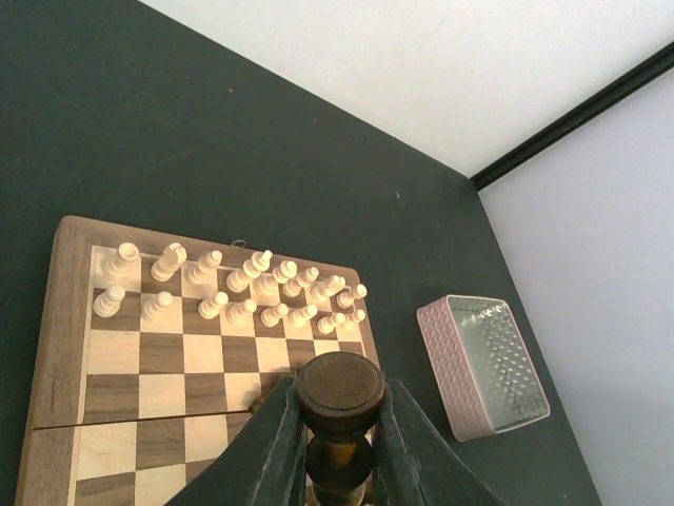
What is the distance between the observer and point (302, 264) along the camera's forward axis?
42.2 centimetres

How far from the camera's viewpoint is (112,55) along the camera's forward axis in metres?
0.416

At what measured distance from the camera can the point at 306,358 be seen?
368 mm

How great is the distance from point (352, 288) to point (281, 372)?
0.459ft

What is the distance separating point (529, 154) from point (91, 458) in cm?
91.5

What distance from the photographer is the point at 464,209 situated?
2.721ft

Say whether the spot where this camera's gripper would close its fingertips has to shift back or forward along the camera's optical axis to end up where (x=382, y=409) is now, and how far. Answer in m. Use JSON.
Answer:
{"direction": "back", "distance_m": 0.022}

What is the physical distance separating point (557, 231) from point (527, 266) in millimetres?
91

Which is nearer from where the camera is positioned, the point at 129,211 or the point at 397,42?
the point at 129,211

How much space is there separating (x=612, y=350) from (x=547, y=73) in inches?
19.75

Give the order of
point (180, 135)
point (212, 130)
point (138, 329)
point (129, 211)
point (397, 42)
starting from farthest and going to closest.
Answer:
point (397, 42)
point (212, 130)
point (180, 135)
point (129, 211)
point (138, 329)

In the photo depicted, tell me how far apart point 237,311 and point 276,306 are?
0.032 meters

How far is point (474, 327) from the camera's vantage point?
641mm

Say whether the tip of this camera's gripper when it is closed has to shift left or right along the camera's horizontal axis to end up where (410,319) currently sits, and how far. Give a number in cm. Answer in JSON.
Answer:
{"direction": "right", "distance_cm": 9.2}

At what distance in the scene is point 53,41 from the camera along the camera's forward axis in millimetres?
377

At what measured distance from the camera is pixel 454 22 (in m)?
0.608

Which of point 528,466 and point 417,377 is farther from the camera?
point 528,466

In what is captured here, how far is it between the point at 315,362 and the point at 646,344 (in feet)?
2.625

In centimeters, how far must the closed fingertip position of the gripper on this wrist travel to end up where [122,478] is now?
21.6

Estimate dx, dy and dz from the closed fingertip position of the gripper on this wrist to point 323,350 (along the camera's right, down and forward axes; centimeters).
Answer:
(-1.4, 5.5, 29.0)

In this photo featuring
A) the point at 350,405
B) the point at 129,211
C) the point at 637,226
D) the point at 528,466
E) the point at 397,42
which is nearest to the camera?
the point at 350,405

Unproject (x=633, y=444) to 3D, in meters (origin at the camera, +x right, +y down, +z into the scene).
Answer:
(0.482, 0.308, 0.668)

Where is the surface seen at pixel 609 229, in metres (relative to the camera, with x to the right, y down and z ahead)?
(0.500, -0.049, 0.755)

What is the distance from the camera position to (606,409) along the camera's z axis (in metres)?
0.703

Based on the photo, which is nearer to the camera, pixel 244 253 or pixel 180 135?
pixel 244 253

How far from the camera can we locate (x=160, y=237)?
1.085 ft

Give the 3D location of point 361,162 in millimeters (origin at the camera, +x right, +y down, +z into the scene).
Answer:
(36, -145, 643)
